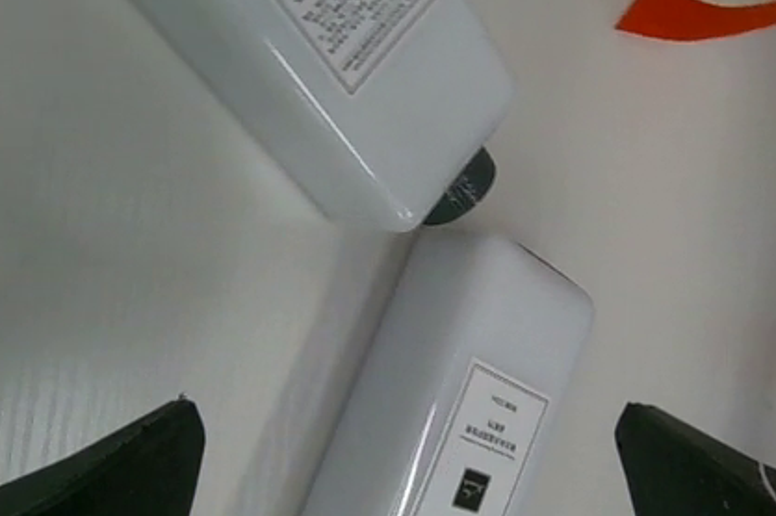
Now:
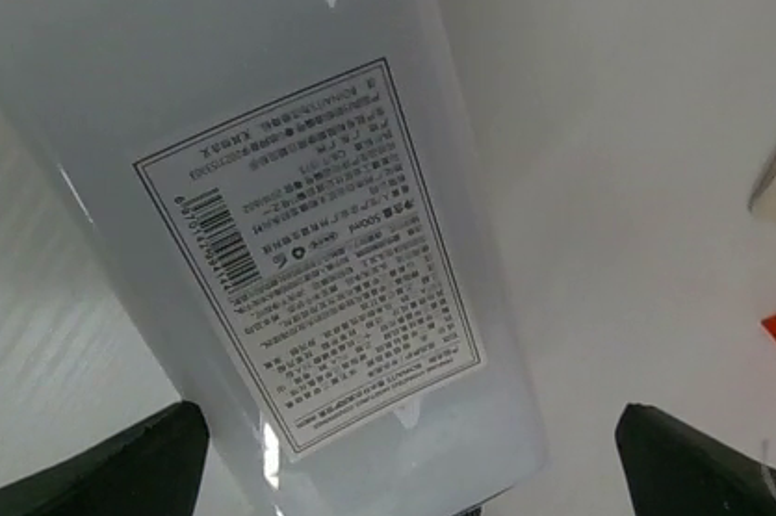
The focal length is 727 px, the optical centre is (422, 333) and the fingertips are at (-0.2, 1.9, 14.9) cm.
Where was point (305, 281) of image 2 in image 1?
out of view
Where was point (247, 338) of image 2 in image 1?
out of view
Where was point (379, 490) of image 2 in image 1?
[417, 124]
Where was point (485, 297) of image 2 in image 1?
out of view
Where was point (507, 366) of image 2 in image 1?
out of view
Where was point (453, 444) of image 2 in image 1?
[447, 73]
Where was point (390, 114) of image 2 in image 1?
out of view
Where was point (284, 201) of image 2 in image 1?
out of view
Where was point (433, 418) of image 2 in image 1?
[426, 51]
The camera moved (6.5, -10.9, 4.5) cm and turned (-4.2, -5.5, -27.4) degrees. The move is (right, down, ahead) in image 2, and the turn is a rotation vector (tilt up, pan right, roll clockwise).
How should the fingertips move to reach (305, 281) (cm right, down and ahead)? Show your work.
In image 1: out of view, so can't triangulate
Depth by eye ≈ 14.4 cm
Right of the camera = (x - centre x) * depth / focal length = (305 - 422) * 14.4 / 727 = -2.3 cm
Down from the camera = (y - centre y) * depth / focal length = (281 - 333) * 14.4 / 727 = -1.0 cm
Offset = (right, down, depth) - fingertips = (-2.3, -1.0, 14.4) - (-0.2, 1.9, 14.9) = (-2.1, -2.9, -0.5) cm
Would the fingertips close on that exact spot? no
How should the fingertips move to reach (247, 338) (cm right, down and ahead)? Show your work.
In image 1: out of view, so can't triangulate
Depth by eye ≈ 14.4 cm
Right of the camera = (x - centre x) * depth / focal length = (247 - 422) * 14.4 / 727 = -3.5 cm
Down from the camera = (y - centre y) * depth / focal length = (338 - 333) * 14.4 / 727 = 0.1 cm
Offset = (right, down, depth) - fingertips = (-3.5, 0.1, 14.4) - (-0.2, 1.9, 14.9) = (-3.3, -1.8, -0.5) cm
Would the fingertips close on that exact spot? maybe
